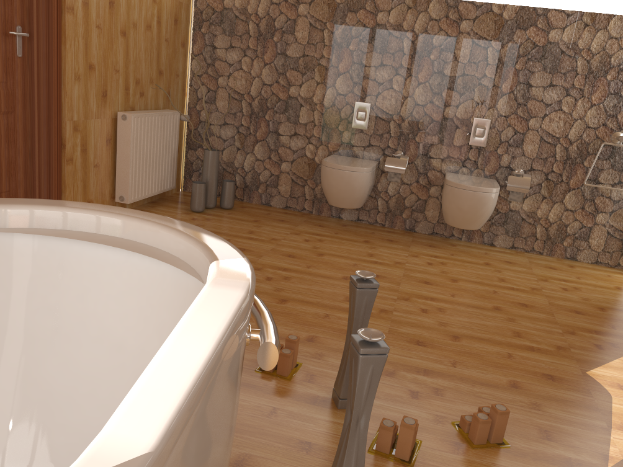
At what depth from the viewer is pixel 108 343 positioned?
135 centimetres

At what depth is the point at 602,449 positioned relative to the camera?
1.83 meters

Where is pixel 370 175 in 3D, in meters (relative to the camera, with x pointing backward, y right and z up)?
(-3.92, 0.42, 0.41)

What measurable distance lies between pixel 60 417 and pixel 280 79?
133 inches

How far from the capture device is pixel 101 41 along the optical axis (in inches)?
130

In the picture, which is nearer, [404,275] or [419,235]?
[404,275]

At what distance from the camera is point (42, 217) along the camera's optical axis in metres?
1.31

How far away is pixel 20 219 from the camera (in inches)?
51.0

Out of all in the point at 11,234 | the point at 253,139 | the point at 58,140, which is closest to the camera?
the point at 11,234

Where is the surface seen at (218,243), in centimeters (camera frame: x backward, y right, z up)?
(-120, -20, -2)

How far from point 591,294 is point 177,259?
9.74 ft

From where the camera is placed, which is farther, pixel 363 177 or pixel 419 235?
pixel 419 235

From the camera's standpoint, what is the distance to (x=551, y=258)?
4.08 meters

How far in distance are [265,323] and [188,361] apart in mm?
322

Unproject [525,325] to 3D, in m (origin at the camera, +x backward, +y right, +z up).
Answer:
(-2.77, 1.08, -0.47)

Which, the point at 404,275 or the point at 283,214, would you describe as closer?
the point at 404,275

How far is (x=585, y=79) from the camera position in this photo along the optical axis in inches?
149

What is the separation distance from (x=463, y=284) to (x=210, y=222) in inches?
69.5

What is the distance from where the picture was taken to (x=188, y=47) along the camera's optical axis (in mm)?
4387

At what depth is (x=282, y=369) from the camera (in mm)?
2016

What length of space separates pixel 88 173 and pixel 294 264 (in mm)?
1413

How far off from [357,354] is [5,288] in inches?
33.6

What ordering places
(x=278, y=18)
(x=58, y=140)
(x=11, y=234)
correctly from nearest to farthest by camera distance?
1. (x=11, y=234)
2. (x=58, y=140)
3. (x=278, y=18)
